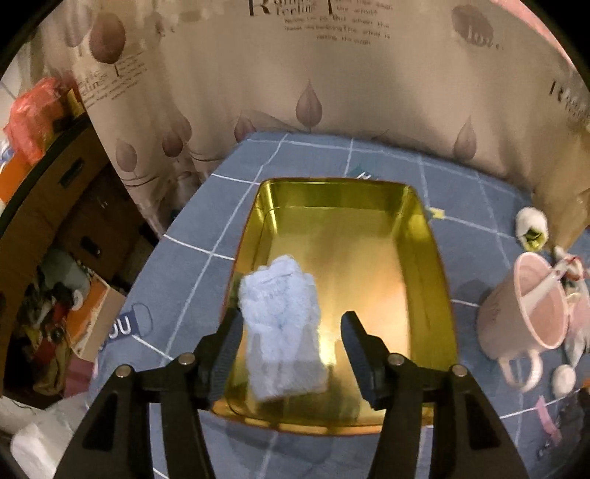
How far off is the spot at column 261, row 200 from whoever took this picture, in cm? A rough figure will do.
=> About 24 centimeters from the camera.
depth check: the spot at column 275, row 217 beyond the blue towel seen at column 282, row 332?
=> yes
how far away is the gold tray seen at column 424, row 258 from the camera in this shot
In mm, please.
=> Roughly 192 millimeters from the viewpoint.
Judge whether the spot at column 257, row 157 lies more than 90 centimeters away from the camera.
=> no
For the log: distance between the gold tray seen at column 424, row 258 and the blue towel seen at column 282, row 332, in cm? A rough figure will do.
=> Approximately 15 centimeters.
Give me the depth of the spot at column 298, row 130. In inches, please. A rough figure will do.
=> Depth: 15 inches.
